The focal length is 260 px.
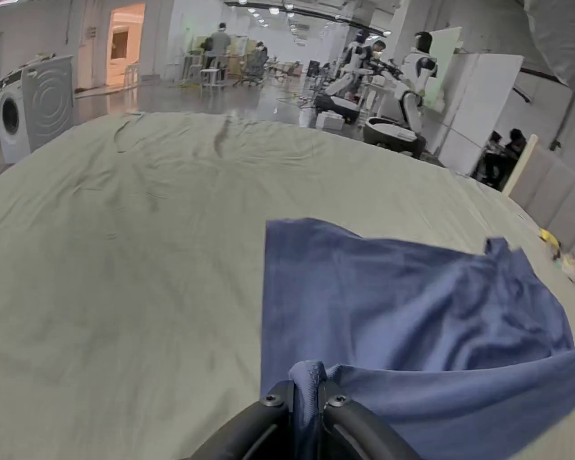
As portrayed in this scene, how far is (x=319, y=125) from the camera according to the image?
3.15 m

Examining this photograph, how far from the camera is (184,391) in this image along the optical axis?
0.16 meters

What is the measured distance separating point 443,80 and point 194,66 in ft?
15.98

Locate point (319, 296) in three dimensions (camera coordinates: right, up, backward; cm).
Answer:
(3.4, -7.1, -26.7)

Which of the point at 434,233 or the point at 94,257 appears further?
the point at 434,233

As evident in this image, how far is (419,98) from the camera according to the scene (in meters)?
2.39

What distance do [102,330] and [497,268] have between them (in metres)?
0.61

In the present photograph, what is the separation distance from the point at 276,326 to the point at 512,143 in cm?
495.7

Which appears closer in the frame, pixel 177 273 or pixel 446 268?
pixel 177 273

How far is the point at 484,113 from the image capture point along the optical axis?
2.19 meters

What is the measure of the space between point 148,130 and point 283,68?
608.8 cm

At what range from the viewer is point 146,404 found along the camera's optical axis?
149 mm

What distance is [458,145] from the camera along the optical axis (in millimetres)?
2680

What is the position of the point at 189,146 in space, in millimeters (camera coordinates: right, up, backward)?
(-225, 197, -556)

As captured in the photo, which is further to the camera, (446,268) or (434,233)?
(434,233)

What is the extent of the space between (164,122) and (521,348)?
1009mm

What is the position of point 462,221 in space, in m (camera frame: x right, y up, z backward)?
(0.435, 0.036, -0.550)

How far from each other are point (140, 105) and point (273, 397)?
14.727 feet

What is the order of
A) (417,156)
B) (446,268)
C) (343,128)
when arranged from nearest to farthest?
(446,268)
(417,156)
(343,128)

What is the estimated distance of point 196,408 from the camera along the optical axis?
0.15 metres

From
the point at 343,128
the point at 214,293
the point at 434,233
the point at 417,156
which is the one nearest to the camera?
the point at 214,293

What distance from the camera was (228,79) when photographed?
5.29 m

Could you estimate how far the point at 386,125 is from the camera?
8.704 feet
